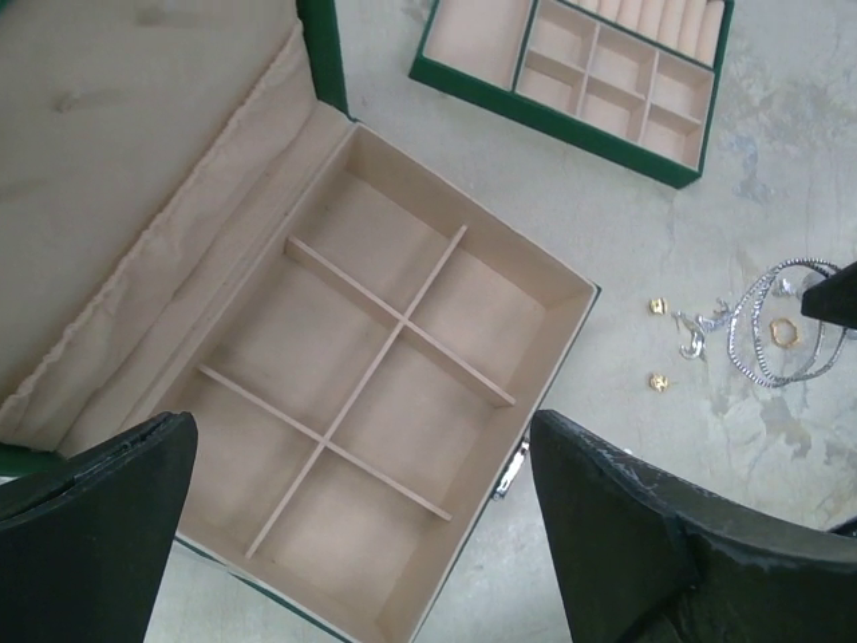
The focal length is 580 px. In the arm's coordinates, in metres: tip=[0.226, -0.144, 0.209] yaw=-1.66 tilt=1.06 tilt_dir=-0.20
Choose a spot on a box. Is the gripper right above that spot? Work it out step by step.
Box: pixel (600, 81)
Spot straight below the gripper: (315, 438)
Gap right in the picture ≈ 0.193 m
Gap up in the picture ≈ 0.247 m
Picture right, in the arm's axes = (cos(yaw), sin(yaw)) = (cos(-1.66), sin(-1.66)) = (-0.089, -0.996)
Picture up, in the arm's axes = (-sin(yaw), cos(yaw)) = (0.996, -0.089)
Move = gap right * picture right + gap up * picture up = 0.193 * (-0.089, -0.996) + 0.247 * (0.996, -0.089) = (0.229, -0.214) m
New position = tip + move = (0.226, -0.144) + (0.229, -0.214) = (0.455, -0.358) m
Distance to move = sqrt(0.229^2 + (-0.214)^2) = 0.313 m
Lined up (within 0.02 m)? 0.313 >= 0.02, so no
